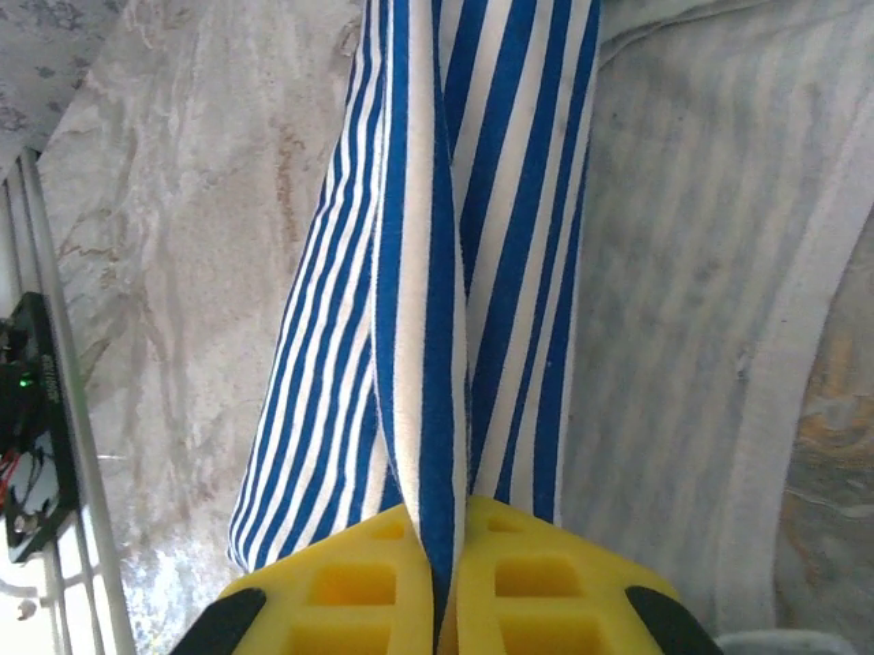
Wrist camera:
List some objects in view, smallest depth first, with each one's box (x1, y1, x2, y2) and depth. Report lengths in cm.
1. gray striped cloth: [563, 0, 874, 632], 14.6 cm
2. white metal rack: [0, 150, 135, 655], 29.2 cm

